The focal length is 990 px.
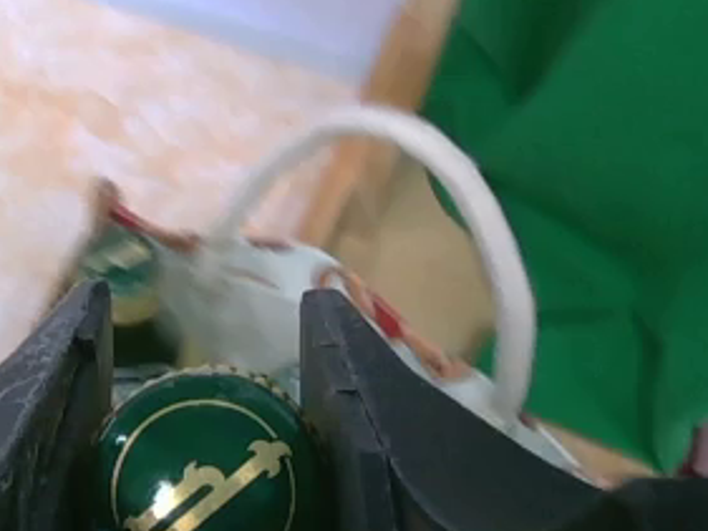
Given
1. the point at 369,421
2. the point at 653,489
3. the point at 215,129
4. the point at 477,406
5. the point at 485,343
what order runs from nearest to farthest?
the point at 653,489, the point at 369,421, the point at 477,406, the point at 485,343, the point at 215,129

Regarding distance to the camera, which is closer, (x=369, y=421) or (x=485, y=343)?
(x=369, y=421)

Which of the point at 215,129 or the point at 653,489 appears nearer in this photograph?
the point at 653,489

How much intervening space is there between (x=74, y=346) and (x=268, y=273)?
261mm

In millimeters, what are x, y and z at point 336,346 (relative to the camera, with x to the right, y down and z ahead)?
(-2, 9, 113)

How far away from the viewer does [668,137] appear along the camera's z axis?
39.6 cm

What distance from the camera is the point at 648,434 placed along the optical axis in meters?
0.452

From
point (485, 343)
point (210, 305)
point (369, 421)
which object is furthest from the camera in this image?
point (485, 343)

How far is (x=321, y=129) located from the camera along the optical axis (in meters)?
0.288

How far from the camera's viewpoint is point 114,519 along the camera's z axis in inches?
4.01

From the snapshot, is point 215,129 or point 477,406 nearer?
point 477,406

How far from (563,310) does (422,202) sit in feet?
0.316

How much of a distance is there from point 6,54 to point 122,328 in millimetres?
308

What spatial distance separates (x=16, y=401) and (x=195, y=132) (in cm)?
47.1

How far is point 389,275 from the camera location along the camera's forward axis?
20.72 inches

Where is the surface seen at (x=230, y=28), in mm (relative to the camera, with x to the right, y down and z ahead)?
(-76, -146, 597)

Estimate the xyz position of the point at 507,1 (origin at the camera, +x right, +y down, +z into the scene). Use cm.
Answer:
(6.9, -12.0, 44.8)

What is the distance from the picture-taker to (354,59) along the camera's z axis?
0.602 m

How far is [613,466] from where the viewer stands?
449 mm

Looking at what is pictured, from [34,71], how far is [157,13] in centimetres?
8.8

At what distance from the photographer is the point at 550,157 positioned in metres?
0.464

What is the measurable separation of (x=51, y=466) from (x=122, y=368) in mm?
248

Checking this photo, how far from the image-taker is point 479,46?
50.3cm
